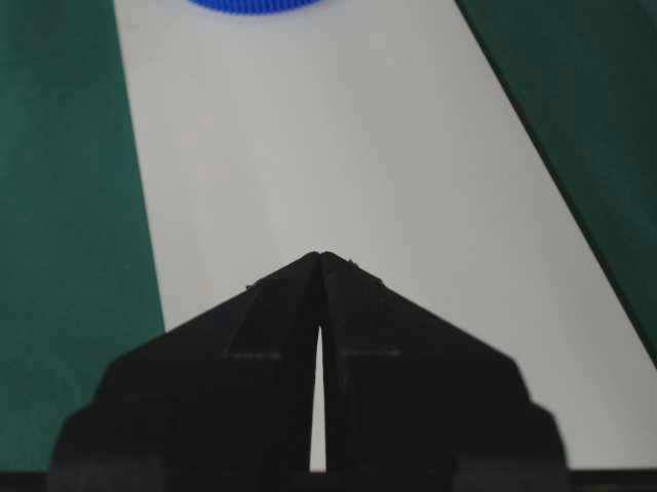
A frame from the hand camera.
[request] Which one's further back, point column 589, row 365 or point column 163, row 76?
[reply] Point column 163, row 76.
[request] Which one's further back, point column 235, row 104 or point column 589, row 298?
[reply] Point column 235, row 104.
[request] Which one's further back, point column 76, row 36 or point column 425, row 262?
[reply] Point column 76, row 36.
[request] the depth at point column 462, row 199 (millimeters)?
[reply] 381 millimeters.
